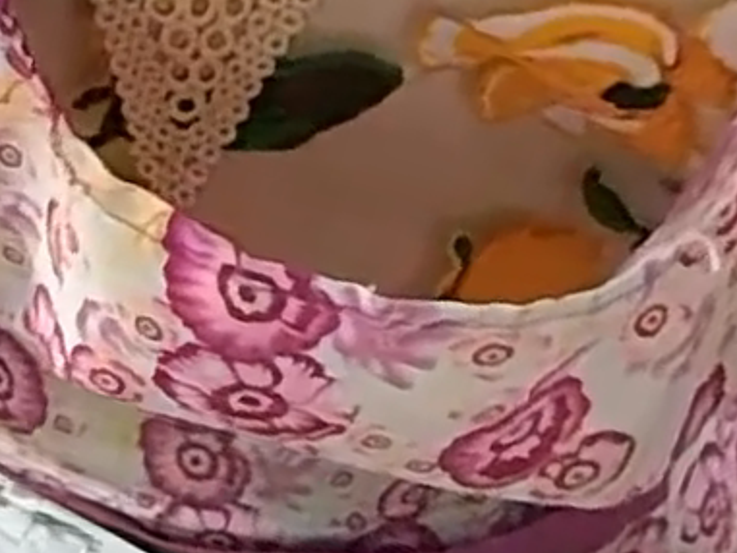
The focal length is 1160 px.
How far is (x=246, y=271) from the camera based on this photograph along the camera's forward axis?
173mm

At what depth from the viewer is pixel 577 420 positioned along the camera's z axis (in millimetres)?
219

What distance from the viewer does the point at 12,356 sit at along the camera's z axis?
29.2cm

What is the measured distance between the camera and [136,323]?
0.630ft

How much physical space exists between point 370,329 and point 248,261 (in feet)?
0.07

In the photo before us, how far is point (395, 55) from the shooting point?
23.0 centimetres

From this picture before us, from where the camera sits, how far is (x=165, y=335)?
0.628ft

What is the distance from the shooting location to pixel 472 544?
12.87 inches

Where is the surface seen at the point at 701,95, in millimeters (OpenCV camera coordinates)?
(54, -30, 217)

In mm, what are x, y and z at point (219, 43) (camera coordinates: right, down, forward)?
(-28, -44, 221)

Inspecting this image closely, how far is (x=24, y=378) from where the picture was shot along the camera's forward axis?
294 millimetres

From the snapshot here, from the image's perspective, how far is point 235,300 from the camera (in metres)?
0.18

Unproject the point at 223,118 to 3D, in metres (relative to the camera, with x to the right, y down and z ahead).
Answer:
(-0.029, -0.031, 0.232)
